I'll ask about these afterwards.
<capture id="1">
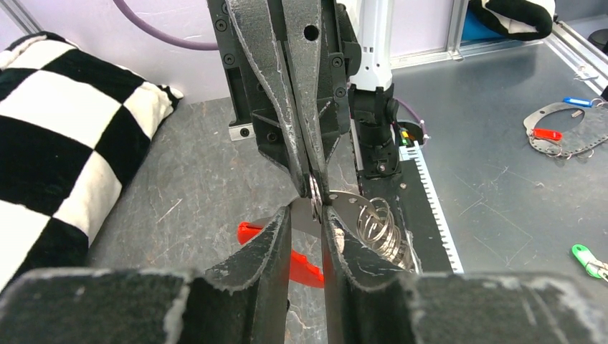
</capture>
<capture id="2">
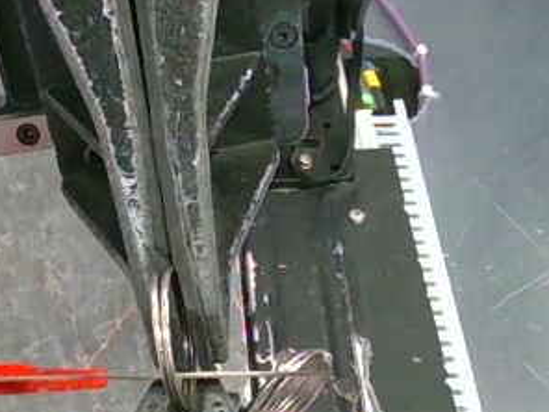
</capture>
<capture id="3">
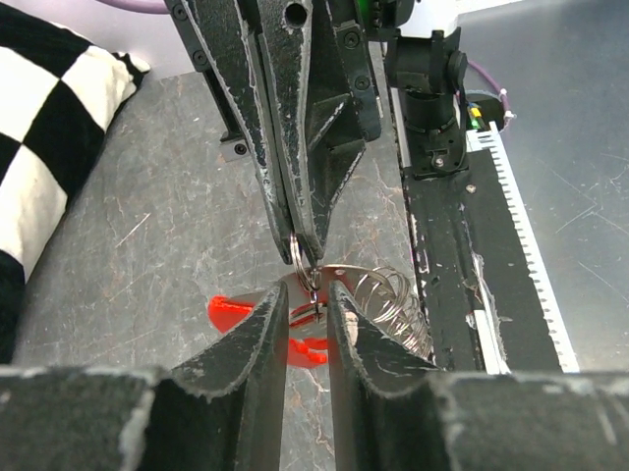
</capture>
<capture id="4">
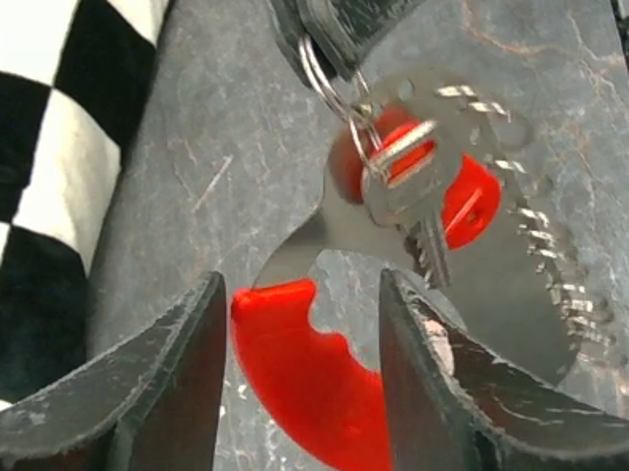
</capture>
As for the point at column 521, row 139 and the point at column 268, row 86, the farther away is the point at column 268, row 86.
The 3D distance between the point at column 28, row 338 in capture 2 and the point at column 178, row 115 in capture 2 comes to 37.4 cm.
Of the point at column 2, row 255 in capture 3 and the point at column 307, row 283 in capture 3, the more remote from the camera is the point at column 2, row 255 in capture 3.
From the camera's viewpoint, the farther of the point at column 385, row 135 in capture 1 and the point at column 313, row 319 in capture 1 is the point at column 385, row 135 in capture 1.
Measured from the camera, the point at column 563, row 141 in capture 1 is 56.2 cm away.
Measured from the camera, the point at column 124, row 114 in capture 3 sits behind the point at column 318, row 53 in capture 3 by 62.7 cm.
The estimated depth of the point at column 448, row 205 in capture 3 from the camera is 51.2 cm.
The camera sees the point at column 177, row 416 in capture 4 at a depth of 9.2 cm.
